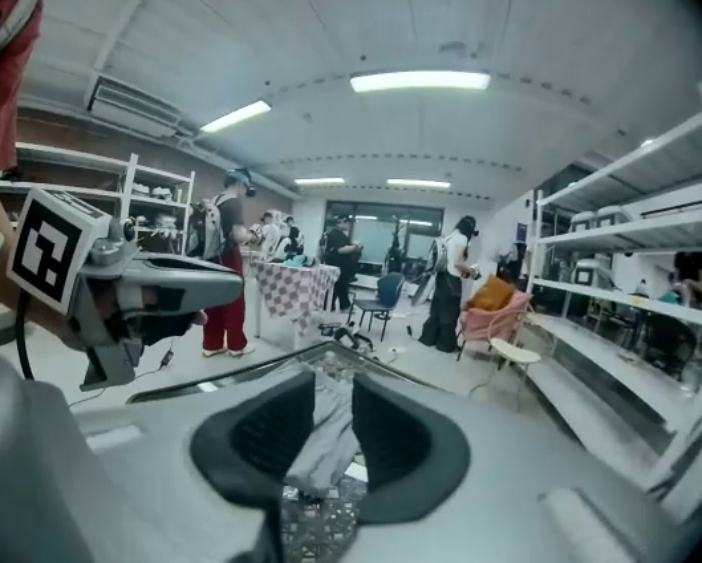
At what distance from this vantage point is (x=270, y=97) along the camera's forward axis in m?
1.92

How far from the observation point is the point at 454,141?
8.433 ft

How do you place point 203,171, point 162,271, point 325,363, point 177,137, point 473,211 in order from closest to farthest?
point 162,271 < point 325,363 < point 177,137 < point 203,171 < point 473,211

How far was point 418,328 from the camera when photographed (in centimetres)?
309.5

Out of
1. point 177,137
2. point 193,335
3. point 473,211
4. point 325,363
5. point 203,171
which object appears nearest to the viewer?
point 325,363

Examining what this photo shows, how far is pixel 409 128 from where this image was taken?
2.48 meters

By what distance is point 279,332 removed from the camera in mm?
2267

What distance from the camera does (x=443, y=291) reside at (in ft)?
7.29

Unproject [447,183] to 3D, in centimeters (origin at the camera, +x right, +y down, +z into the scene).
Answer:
(195.3, -191.1, 354.1)

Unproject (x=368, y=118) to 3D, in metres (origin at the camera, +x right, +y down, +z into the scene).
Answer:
(0.294, -2.356, 2.402)

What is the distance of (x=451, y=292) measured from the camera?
214.4 centimetres

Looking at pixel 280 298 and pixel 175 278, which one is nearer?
pixel 175 278

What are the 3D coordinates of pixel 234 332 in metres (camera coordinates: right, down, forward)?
(-0.976, 0.441, 1.493)

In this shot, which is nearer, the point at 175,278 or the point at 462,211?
the point at 175,278

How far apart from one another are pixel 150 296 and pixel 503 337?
2.67m

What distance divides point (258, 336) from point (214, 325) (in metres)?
0.66

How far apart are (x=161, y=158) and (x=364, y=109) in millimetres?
3466

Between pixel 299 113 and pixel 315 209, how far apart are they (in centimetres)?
323.9

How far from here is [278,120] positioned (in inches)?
97.33

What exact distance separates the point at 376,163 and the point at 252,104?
274.9cm

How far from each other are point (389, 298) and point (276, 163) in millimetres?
4147

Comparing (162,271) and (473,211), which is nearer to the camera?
(162,271)

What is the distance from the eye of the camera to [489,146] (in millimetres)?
2442
